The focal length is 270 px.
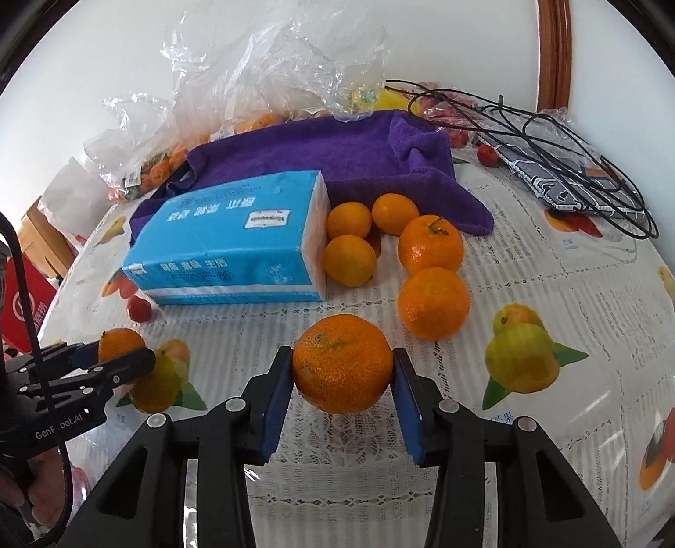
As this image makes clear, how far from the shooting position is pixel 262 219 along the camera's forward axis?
15.3cm

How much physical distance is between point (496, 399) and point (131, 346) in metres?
0.229

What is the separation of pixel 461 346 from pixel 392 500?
0.310 ft

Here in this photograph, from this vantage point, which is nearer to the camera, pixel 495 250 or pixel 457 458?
pixel 457 458

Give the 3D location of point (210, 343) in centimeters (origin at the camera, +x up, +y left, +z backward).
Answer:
(-4.8, 9.0, -17.1)

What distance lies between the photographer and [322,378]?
91 mm

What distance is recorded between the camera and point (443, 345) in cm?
14.6

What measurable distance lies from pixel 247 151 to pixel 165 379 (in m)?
0.346

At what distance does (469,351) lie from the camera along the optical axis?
0.140 m

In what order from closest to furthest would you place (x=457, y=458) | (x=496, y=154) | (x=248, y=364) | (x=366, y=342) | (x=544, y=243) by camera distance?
(x=457, y=458) < (x=366, y=342) < (x=248, y=364) < (x=544, y=243) < (x=496, y=154)

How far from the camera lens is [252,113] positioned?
36.2 cm

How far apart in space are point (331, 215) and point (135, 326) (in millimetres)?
200

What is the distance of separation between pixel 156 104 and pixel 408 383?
1.467 feet

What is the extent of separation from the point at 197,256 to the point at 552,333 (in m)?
0.232

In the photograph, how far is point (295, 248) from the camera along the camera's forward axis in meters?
0.139

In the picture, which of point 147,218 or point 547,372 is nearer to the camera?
point 547,372

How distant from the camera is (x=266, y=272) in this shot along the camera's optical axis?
0.154 meters

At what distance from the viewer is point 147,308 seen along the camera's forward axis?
0.191 meters

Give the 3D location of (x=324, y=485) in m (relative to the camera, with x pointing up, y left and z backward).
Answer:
(-0.102, 0.007, -0.102)

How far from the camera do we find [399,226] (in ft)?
0.644

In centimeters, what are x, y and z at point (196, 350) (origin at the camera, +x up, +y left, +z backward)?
(-5.4, 10.1, -16.8)

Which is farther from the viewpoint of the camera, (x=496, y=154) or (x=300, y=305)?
(x=496, y=154)

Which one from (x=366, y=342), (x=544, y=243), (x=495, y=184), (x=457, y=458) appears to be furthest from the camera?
(x=495, y=184)
